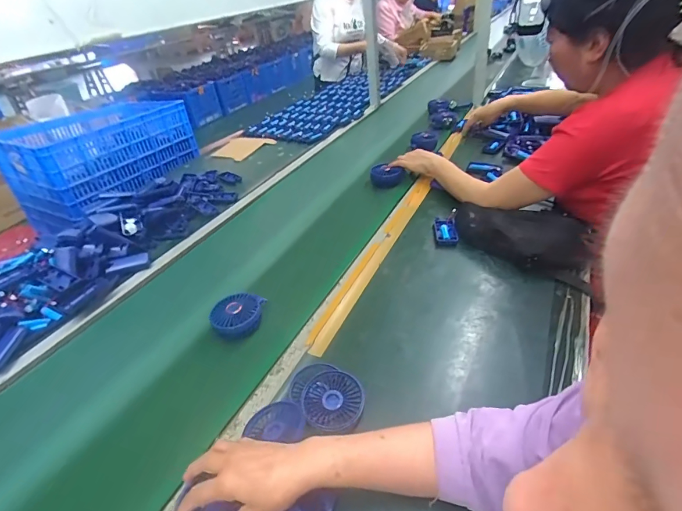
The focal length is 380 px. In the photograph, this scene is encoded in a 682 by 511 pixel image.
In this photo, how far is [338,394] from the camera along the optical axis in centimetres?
53.7

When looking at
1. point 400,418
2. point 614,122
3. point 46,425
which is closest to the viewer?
point 400,418

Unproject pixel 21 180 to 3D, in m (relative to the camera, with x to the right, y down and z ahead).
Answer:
(-1.119, -0.262, 1.321)

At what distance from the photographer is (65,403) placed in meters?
0.597

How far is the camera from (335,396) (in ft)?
1.758

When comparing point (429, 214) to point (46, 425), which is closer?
point (46, 425)

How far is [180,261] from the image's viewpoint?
841 millimetres

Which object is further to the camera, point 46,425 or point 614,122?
point 614,122

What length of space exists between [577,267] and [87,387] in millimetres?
889

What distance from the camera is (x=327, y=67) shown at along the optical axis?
1.984 metres

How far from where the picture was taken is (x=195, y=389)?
2.379 ft

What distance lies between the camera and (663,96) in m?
0.601

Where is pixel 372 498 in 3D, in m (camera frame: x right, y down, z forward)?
(0.037, 0.282, 0.436)

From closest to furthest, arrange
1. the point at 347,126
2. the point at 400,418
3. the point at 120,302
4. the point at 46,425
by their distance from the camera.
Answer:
the point at 400,418 < the point at 46,425 < the point at 120,302 < the point at 347,126

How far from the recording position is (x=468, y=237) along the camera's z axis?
803 mm

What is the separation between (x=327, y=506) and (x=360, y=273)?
42.1cm

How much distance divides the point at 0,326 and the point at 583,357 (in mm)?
982

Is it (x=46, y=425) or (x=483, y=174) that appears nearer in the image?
(x=46, y=425)

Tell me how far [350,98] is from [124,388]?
1467 millimetres

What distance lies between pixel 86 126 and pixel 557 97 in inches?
73.94

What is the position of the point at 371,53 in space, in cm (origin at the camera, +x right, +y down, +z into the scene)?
(13.7, -89.9, 166.9)

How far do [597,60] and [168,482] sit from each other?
1.068m

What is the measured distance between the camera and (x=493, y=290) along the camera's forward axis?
0.707 metres
